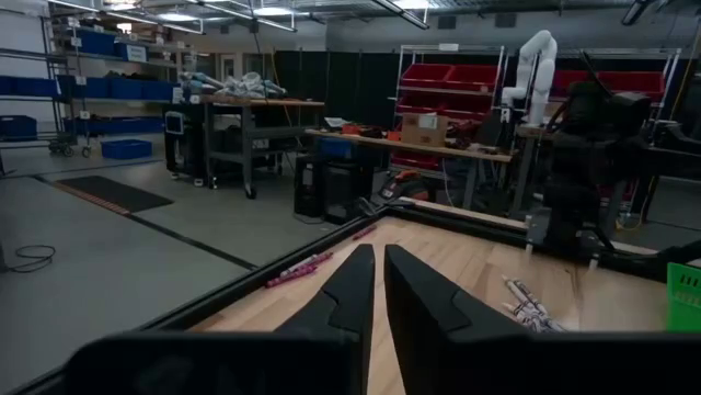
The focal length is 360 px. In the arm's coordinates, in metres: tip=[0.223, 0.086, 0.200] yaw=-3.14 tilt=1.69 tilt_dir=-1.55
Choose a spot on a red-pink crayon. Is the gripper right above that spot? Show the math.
Red-pink crayon: pixel (305, 270)
Spot straight below the gripper: below the image
Offset right in the image: about -0.067 m
Offset up in the image: about 0.396 m
Image right, in the arm's axes = (cos(yaw), sin(yaw)) = (cos(-3.14), sin(-3.14)) = (-1.000, -0.002)
Image up, in the arm's axes = (-sin(yaw), cos(yaw)) = (0.002, -1.000)
Move = offset right * image right + offset up * image up = -0.067 * (-1.000, -0.002) + 0.396 * (0.002, -1.000) = (0.068, -0.396) m
Target = tip + move = (0.223, 0.086) + (0.068, -0.396) = (0.291, -0.310) m
Length of the move = sqrt(0.068^2 + (-0.396)^2) = 0.402 m
Lined up (within 0.02 m)? 0.402 >= 0.02, so no
